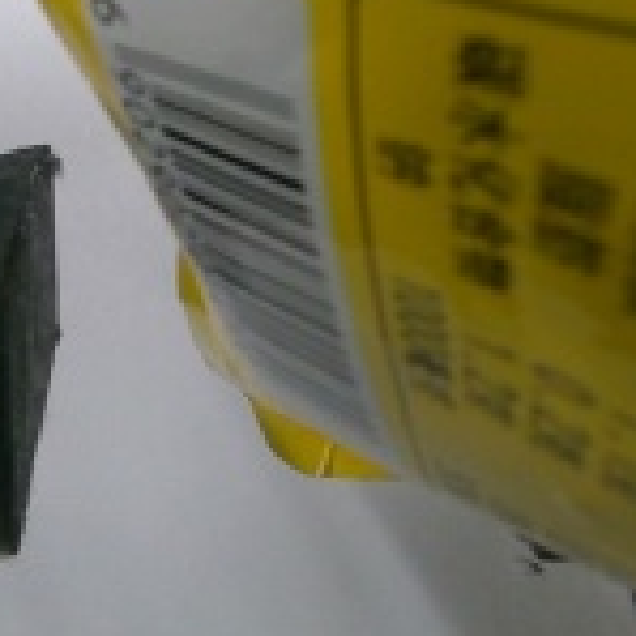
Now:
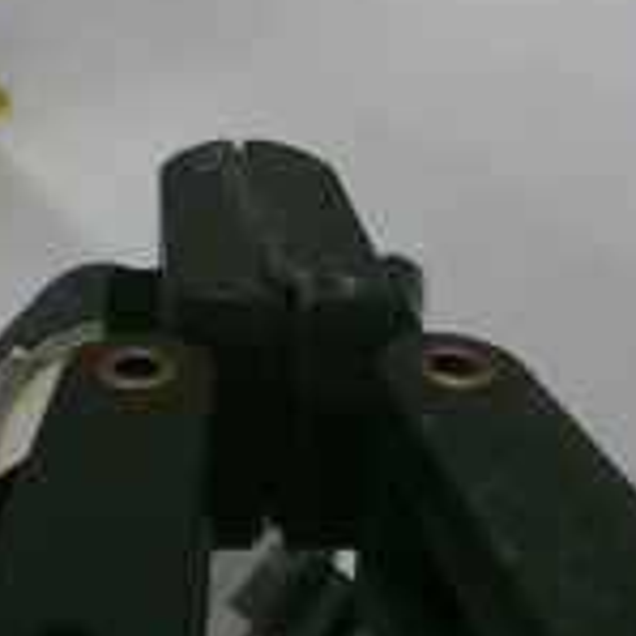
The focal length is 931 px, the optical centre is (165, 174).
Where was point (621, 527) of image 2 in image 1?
on the gripper
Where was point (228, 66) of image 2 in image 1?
out of view
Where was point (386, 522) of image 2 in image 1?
on the gripper
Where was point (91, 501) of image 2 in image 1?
on the gripper
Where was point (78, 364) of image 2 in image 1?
on the gripper
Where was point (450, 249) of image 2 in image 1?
out of view
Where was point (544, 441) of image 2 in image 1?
on the gripper
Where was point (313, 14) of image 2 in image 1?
out of view
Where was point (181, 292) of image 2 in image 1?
on the gripper
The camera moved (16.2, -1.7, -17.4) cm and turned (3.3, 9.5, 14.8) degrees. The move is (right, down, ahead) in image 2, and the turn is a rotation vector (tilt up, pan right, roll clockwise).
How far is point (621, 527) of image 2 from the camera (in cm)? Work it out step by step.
Same point in image 1: it moves with the camera, so can't triangulate
Depth ≈ 5.6 cm
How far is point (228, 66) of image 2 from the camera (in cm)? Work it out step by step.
Same point in image 1: out of view, so can't triangulate
Depth ≈ 36.9 cm
